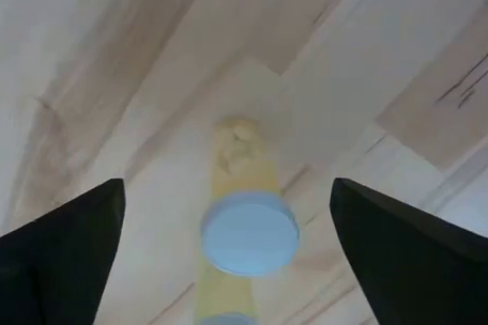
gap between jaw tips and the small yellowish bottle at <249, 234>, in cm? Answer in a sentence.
From the fingertips, the distance to the small yellowish bottle at <249, 234> comes to 1.8 cm.
